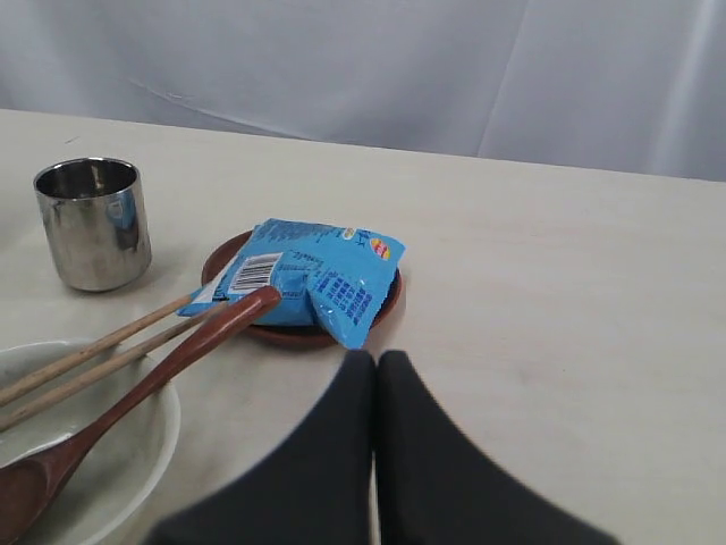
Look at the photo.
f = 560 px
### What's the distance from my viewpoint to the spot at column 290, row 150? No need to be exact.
0.65 m

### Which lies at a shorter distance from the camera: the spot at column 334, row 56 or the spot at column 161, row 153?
the spot at column 161, row 153

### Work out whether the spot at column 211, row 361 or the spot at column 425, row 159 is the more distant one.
the spot at column 425, row 159

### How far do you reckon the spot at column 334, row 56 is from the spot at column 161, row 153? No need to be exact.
0.41 m

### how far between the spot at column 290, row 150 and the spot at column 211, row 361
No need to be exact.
0.35 m

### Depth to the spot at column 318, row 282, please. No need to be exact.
0.35 m

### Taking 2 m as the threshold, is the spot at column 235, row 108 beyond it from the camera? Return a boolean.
false

